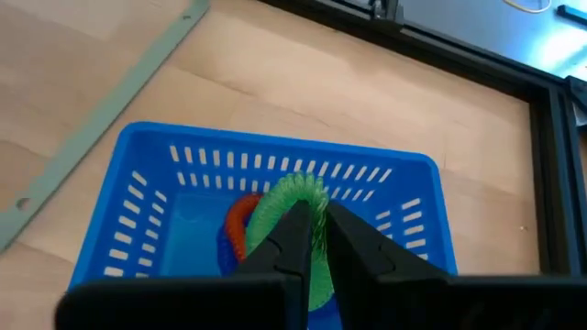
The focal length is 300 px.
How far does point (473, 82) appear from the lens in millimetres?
263

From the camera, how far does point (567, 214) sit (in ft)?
0.656

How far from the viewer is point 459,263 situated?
191 mm

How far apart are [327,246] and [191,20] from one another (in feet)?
0.725

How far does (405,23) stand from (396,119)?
0.087 m

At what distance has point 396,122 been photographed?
232 mm

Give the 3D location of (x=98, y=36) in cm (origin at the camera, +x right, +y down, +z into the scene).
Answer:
(-14.4, -9.5, 22.0)

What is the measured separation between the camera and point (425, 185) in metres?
0.151

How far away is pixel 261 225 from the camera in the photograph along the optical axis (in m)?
0.110

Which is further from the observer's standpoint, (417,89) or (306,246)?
(417,89)

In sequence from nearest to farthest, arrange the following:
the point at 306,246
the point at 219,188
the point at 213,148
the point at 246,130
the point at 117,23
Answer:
1. the point at 306,246
2. the point at 213,148
3. the point at 219,188
4. the point at 246,130
5. the point at 117,23

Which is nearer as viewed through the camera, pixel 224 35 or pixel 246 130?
pixel 246 130

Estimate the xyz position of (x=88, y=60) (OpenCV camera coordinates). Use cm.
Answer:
(-14.5, -7.4, 21.0)

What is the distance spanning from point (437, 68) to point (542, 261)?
169 mm

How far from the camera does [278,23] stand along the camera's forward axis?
10.08 inches

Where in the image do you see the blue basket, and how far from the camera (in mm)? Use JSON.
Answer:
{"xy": [165, 175], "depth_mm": 158}

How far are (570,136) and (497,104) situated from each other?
0.056m

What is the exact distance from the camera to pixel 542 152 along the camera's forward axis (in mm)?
232
